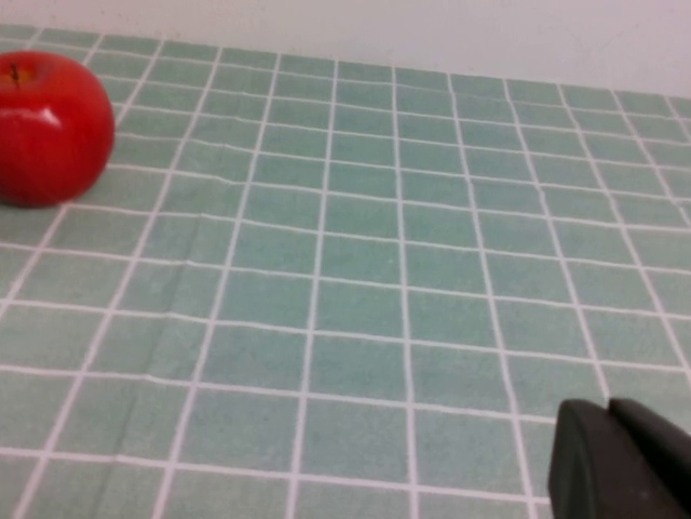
What's the range from the camera to the apple at column 48, row 128 (millimeters)? 329 mm
Give me the direct distance from the spot at column 479, row 152 to the apple at column 48, row 128. Give it in millimeters. 286 mm
I wonder if the spot at column 402, row 496 is further away from the camera than the spot at column 552, row 282. True or false? False
Estimate depth: the spot at column 648, row 336. Give it in millimeters. 348 mm
how far is the spot at column 471, row 450 from the spot at column 648, row 336 in real life
Give it in millimeters. 133 mm
